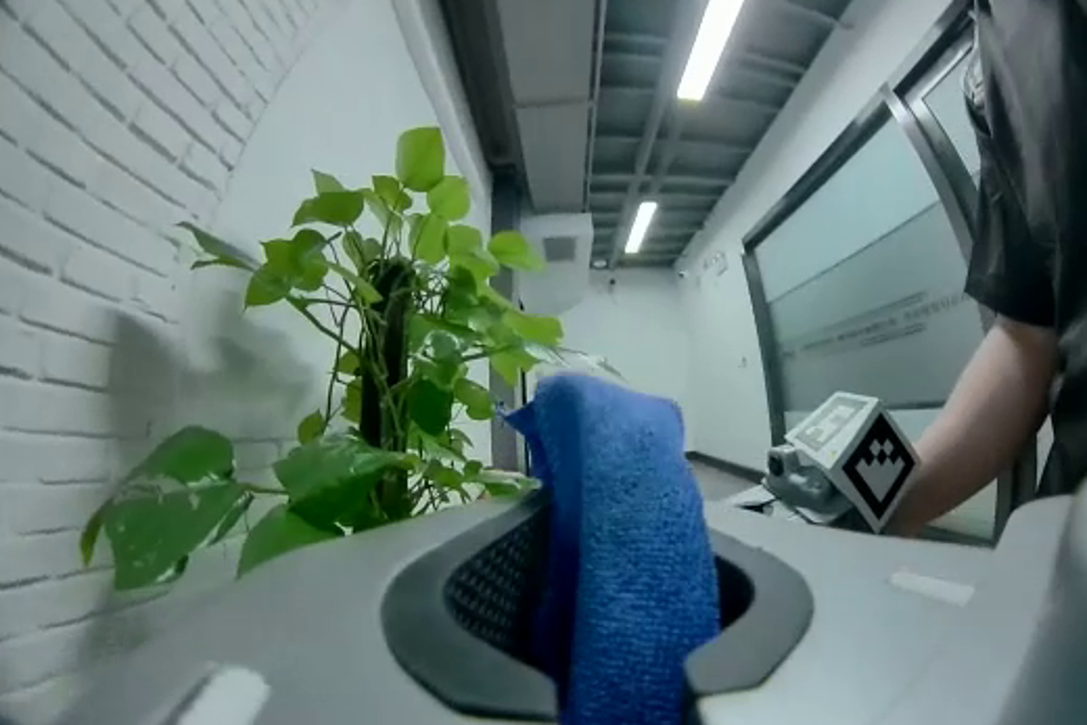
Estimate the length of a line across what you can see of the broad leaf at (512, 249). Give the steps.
True size ≈ 13.8 cm
Edge pixels: (492, 236), (541, 269)
Size in the image = √((541 - 492)² + (269 - 236)²) = 59 px
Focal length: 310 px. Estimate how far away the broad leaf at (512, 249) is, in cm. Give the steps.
Distance = focal length · true size / size in the image = 310 · 13.8 / 59 = 72.5 cm
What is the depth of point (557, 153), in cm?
236.5
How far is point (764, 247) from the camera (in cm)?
294.2
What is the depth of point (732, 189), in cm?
328.8
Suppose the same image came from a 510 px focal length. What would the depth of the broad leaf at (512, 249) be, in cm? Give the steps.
Distance = focal length · true size / size in the image = 510 · 13.8 / 59 = 119.3 cm
